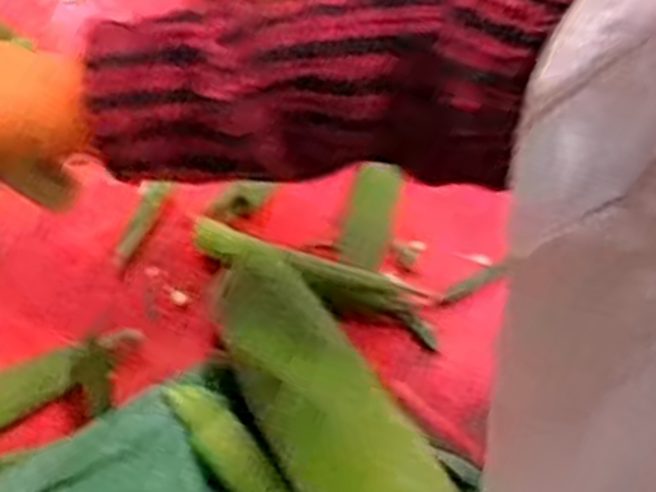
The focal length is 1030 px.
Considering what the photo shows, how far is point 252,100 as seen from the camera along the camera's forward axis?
0.449 m

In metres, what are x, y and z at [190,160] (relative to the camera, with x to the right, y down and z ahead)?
(-0.063, -0.039, 0.469)

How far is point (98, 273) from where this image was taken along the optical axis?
0.644 meters

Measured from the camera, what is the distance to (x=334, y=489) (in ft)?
1.815

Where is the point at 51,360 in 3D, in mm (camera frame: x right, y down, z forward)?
(-163, 68, 600)

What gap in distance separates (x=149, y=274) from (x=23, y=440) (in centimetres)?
12.9

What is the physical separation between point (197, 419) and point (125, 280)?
0.119 meters

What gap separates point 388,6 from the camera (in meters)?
0.431

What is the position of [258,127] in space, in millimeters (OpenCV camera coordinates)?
(-31, -53, 458)

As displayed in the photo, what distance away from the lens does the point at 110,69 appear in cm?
44.9

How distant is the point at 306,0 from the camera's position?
0.449 metres

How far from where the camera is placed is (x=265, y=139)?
46.3 cm

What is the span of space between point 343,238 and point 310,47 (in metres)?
0.255

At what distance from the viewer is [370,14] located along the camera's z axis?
0.432 metres

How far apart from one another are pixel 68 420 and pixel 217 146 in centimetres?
22.2

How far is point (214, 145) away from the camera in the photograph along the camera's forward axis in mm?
464

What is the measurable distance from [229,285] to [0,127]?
181 millimetres
